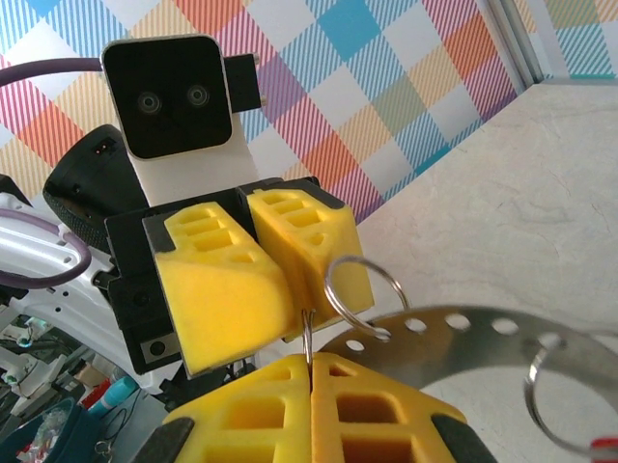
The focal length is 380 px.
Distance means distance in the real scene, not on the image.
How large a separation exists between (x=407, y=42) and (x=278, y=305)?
74.7 cm

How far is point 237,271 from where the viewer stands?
3.43 inches

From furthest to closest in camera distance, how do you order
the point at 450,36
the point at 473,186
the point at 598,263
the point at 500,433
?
1. the point at 450,36
2. the point at 473,186
3. the point at 598,263
4. the point at 500,433

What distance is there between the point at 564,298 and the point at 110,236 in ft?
1.384

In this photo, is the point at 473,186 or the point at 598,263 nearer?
the point at 598,263

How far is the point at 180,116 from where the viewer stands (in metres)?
0.152

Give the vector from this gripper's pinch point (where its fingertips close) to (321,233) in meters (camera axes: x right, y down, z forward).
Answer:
(0.003, -0.035, 0.015)

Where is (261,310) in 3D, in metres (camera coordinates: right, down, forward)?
(-0.010, 0.018, 0.087)

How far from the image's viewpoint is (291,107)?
703mm

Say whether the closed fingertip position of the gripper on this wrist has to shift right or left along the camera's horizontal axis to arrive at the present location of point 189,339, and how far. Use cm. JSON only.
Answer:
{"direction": "left", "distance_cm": 3.0}

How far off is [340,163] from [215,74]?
0.627m

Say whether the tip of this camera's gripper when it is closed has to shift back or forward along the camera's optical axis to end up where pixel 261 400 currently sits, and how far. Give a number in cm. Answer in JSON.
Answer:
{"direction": "back", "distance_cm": 2.1}

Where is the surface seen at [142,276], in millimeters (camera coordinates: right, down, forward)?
(-63, 17, 147)

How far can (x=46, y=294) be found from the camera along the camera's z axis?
0.400 meters

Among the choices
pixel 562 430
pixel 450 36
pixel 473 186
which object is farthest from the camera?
pixel 450 36

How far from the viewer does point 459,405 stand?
1.225 ft

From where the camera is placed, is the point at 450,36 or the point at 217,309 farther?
the point at 450,36

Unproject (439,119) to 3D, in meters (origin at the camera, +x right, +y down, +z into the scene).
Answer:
(0.276, -0.232, 0.771)

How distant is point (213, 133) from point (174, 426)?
0.124m

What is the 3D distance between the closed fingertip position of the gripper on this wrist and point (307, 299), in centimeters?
1.9

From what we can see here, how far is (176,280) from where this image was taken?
92 mm

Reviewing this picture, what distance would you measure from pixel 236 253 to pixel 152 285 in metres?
0.069

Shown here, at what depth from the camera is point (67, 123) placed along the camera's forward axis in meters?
0.642

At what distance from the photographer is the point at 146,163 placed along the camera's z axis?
158 mm

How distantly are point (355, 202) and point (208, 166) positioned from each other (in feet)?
2.141

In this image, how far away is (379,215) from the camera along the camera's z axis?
72.9 centimetres

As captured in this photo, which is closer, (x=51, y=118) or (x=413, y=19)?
(x=51, y=118)
